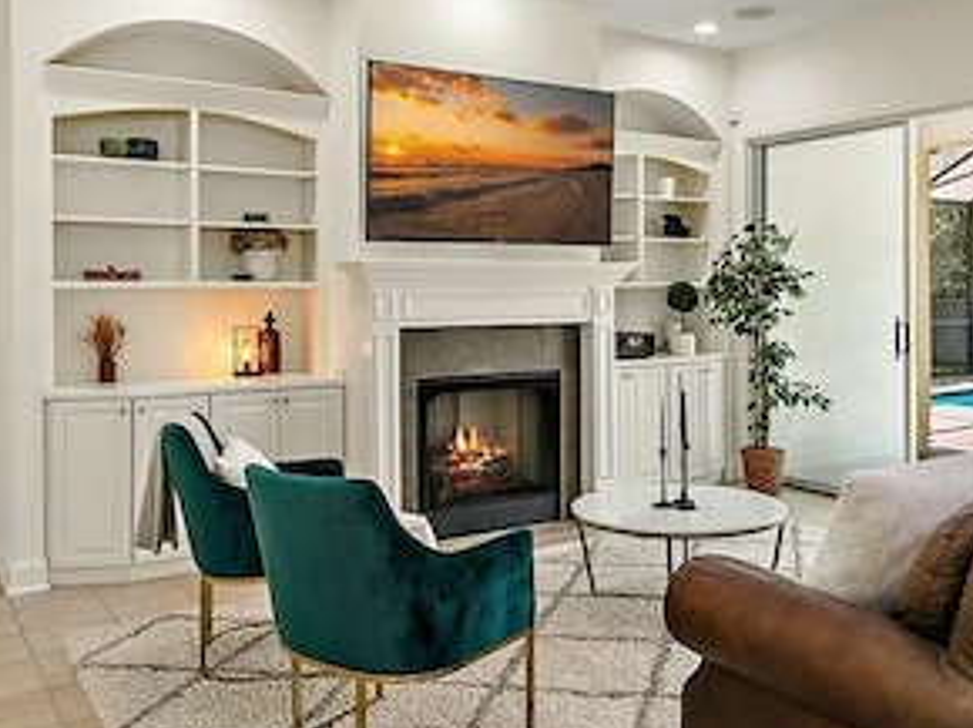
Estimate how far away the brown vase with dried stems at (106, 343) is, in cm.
496.5
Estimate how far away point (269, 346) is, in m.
5.375
